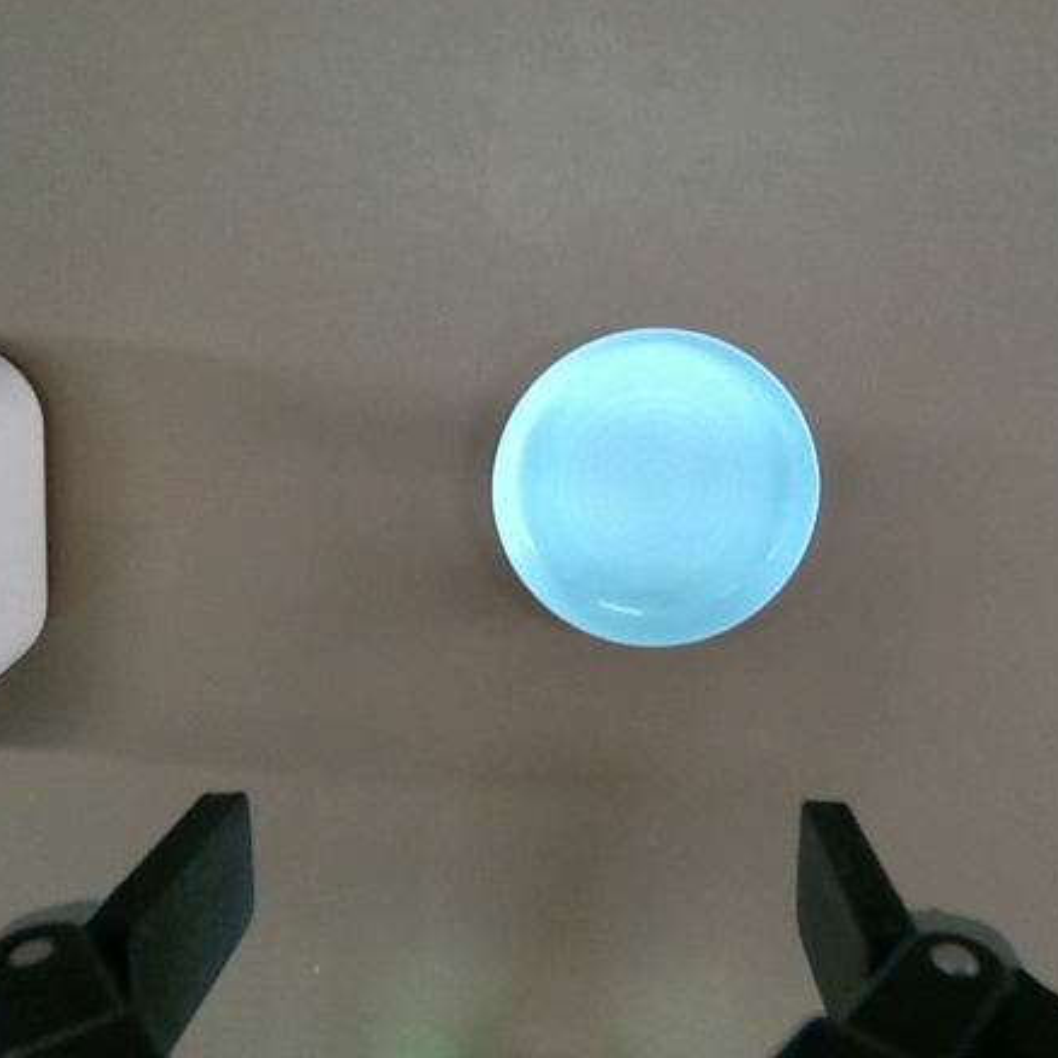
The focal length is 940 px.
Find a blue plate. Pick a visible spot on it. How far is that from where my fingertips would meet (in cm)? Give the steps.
Where the fingertips would meet: pixel (533, 822), depth ≈ 16.4 cm
Blue plate: pixel (655, 467), depth ≈ 54.3 cm
Forward = object depth - fingertip depth = 54.3 - 16.4 = 37.9 cm
Right of the fingertips ≈ 4.6 cm
Down from the fingertips ≈ -6.8 cm
Straight-line distance = sqrt(forward^2 + right^2 + down^2) = sqrt(37.9^2 + 4.6^2 + (-6.8)^2) = 38.8 cm
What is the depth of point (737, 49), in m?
0.49
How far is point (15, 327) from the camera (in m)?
0.53
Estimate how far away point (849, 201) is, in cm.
51.1
